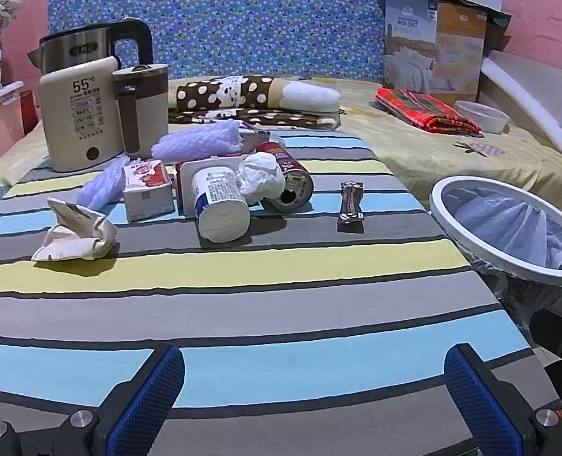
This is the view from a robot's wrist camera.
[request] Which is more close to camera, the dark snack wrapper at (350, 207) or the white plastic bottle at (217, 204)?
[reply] The white plastic bottle.
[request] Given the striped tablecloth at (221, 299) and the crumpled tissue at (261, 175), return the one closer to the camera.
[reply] The striped tablecloth.
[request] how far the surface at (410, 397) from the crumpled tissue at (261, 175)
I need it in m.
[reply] 0.213 m.
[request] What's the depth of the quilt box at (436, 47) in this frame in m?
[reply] 1.119 m.
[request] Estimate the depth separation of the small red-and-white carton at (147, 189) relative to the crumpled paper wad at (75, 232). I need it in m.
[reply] 0.043 m.
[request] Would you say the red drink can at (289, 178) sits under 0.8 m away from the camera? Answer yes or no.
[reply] Yes.
